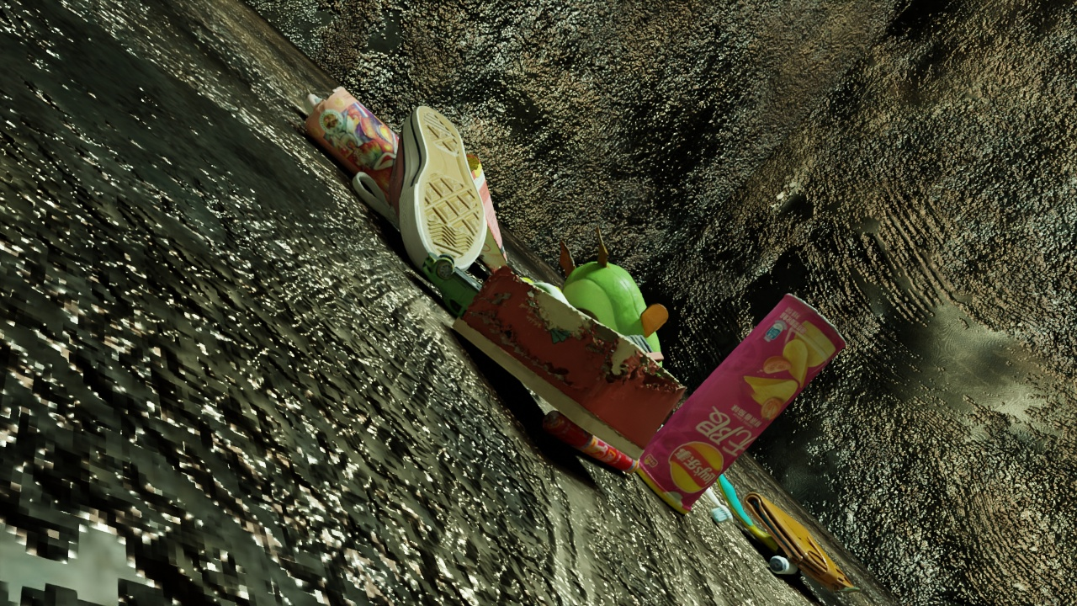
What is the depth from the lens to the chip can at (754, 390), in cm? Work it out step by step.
Edge pixels: (820, 314), (654, 490)
Physical size across the view ≈ 21.9 cm
Size in pixels = √((820 − 654)² + (490 − 314)²) = 242 px
Focal length ≈ 770 px
Depth = focal length × physical size / size in pixels = 770 × 21.9 / 242 = 69.7 cm
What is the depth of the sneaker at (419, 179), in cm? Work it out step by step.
Edge pixels: (400, 135), (484, 242)
Physical size across the view ≈ 13.9 cm
Size in pixels = √((484 − 400)² + (242 − 135)²) = 136 px
Depth = focal length × physical size / size in pixels = 770 × 13.9 / 136 = 78.7 cm
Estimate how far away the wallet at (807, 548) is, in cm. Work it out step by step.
Edge pixels: (752, 492), (837, 591)
Physical size across the view ≈ 15.2 cm
Size in pixels = √((837 − 752)² + (591 − 492)²) = 130 px
Depth = focal length × physical size / size in pixels = 770 × 15.2 / 130 = 90.0 cm
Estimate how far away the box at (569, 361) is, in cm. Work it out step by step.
Edge pixels: (478, 291), (661, 426)
Physical size across the view ≈ 16.6 cm
Size in pixels = √((661 − 478)² + (426 − 291)²) = 227 px
Depth = focal length × physical size / size in pixels = 770 × 16.6 / 227 = 56.3 cm
